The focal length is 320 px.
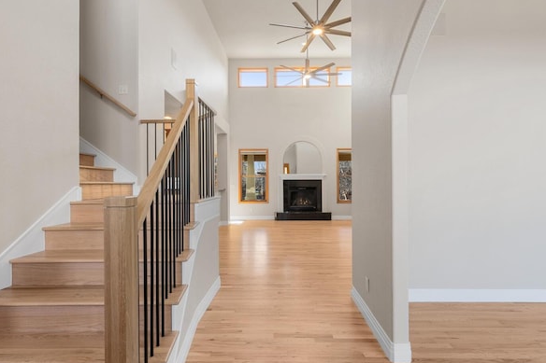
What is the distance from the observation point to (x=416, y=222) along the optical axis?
125 inches

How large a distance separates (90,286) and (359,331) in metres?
2.04

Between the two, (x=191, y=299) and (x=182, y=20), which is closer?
(x=191, y=299)

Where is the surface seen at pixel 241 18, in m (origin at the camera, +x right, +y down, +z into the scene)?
(-0.75, -3.94, 7.70)

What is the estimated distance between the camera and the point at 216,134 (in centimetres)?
899

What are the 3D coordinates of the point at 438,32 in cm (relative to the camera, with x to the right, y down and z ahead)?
(165, -149, 315)

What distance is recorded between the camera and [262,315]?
286 centimetres

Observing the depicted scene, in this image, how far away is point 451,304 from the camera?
306 centimetres

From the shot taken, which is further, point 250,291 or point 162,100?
point 162,100

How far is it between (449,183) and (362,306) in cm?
150

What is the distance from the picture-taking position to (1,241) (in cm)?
219

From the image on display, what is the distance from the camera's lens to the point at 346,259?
15.7 ft

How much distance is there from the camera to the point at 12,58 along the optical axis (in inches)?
90.2

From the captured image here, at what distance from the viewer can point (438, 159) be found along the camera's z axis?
10.4 ft

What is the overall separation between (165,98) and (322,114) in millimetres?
5809

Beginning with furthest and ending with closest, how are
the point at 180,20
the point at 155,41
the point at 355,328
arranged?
the point at 180,20 → the point at 155,41 → the point at 355,328

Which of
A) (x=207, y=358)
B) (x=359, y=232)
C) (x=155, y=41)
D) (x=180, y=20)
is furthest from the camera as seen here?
(x=180, y=20)

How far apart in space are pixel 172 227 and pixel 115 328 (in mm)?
1028

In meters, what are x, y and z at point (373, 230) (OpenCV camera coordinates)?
(0.83, 0.41, 2.60)

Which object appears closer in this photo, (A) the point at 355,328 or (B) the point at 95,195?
(A) the point at 355,328

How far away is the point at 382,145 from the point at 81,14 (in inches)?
176

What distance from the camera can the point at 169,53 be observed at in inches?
205

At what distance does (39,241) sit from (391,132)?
9.01ft
